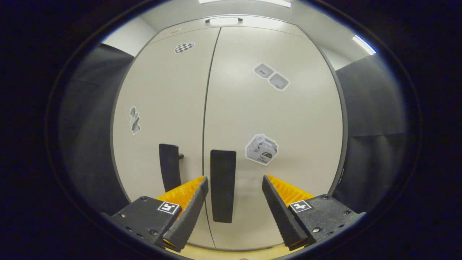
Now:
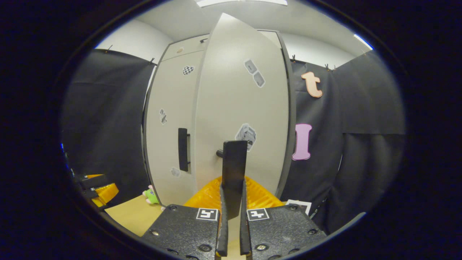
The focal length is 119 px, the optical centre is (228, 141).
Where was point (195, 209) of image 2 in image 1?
on the gripper
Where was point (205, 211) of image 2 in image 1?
on the gripper
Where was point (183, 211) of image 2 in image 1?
on the gripper
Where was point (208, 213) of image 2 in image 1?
on the gripper
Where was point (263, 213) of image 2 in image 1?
on the gripper
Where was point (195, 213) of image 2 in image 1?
on the gripper
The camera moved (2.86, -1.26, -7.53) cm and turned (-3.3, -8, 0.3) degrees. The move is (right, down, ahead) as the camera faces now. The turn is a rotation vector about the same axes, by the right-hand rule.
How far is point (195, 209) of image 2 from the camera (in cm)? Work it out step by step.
In image 1: it moves with the camera, so can't triangulate
Estimated depth ≈ 6.5 cm
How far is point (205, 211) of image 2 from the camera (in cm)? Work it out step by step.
In image 1: it moves with the camera, so can't triangulate
Estimated depth ≈ 6.5 cm
